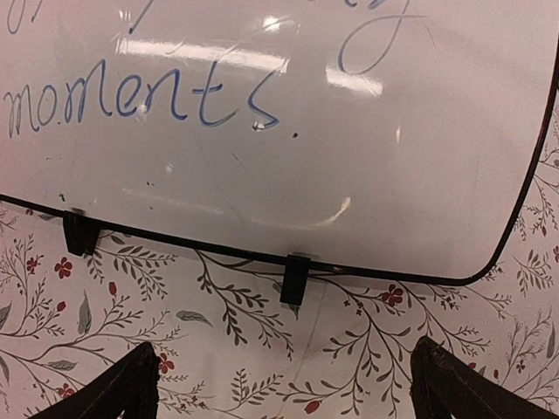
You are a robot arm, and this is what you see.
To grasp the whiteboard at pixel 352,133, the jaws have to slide right.
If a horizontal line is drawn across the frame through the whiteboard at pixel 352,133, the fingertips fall below it.
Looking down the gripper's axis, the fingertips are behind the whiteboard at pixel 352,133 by 7.6 centimeters.
